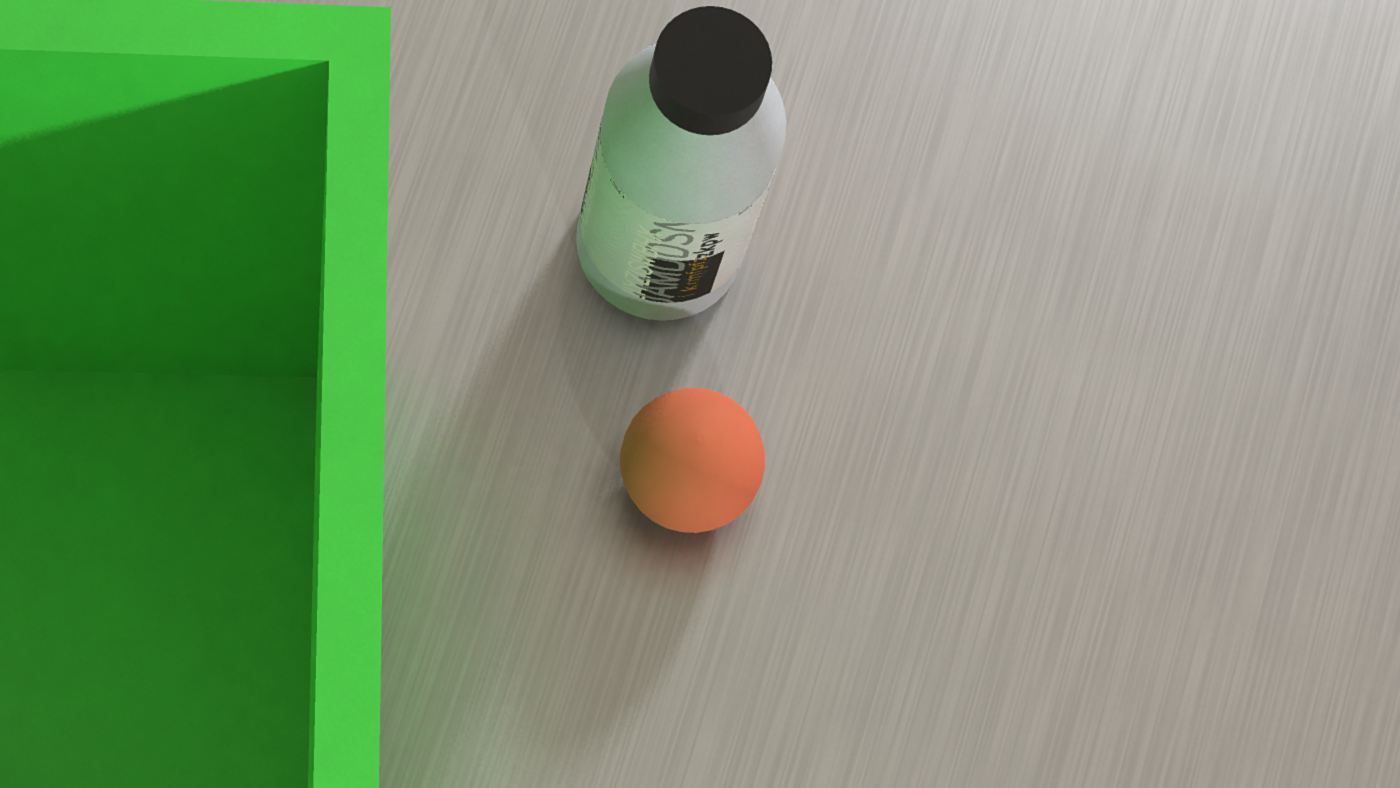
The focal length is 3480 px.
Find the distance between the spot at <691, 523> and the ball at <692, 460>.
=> 2.0 centimeters
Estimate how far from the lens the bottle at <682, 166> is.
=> 89.4 centimeters
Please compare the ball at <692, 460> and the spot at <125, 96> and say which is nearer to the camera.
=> the spot at <125, 96>
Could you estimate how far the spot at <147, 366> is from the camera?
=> 95.7 centimeters
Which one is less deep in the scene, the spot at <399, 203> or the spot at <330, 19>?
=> the spot at <330, 19>
